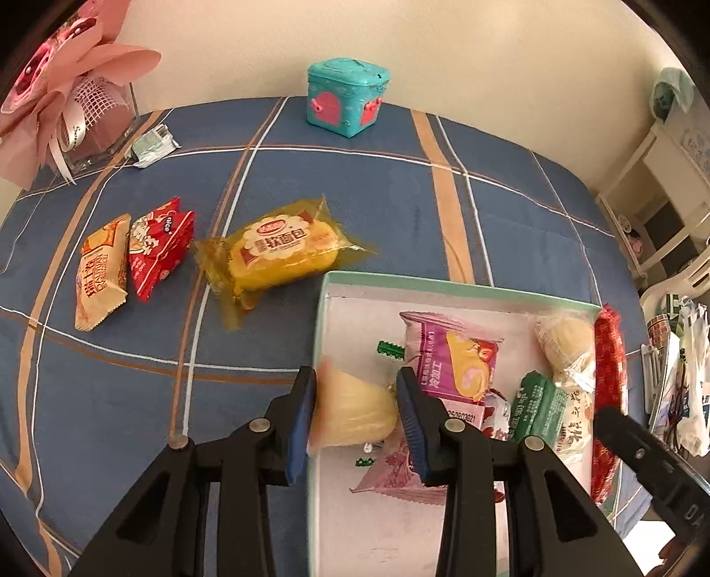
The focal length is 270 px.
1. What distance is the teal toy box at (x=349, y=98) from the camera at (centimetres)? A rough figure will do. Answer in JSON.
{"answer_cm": 23}
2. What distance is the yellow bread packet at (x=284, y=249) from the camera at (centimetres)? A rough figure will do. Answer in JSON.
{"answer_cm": 15}
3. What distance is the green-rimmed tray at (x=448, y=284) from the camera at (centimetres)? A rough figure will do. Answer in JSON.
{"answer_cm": 18}
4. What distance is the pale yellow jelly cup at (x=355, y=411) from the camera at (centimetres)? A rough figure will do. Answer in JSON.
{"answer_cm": 11}
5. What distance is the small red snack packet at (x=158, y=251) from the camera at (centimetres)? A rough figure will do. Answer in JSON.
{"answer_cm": 15}
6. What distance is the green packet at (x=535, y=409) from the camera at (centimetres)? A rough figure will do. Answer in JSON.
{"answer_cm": 15}
